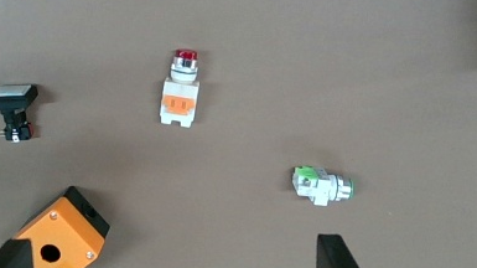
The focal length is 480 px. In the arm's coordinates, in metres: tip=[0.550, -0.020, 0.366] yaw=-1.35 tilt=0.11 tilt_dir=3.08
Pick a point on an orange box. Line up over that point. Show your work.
Orange box: pixel (63, 240)
Spot straight below the gripper: (208, 58)
Gap right in the picture ≈ -0.154 m
Gap up in the picture ≈ -0.180 m
Picture right, in the arm's axes = (cos(yaw), sin(yaw)) = (cos(-1.35), sin(-1.35)) = (0.219, -0.976)
Picture up, in the arm's axes = (-sin(yaw), cos(yaw)) = (0.976, 0.219)
Move = gap right * picture right + gap up * picture up = -0.154 * (0.219, -0.976) + (-0.180) * (0.976, 0.219) = (-0.209, 0.111) m
Target = tip + move = (0.550, -0.020) + (-0.209, 0.111) = (0.341, 0.091) m
Length of the move = sqrt((-0.209)^2 + 0.111^2) = 0.237 m
Already lined up (within 0.02 m)? 0.237 >= 0.02, so no
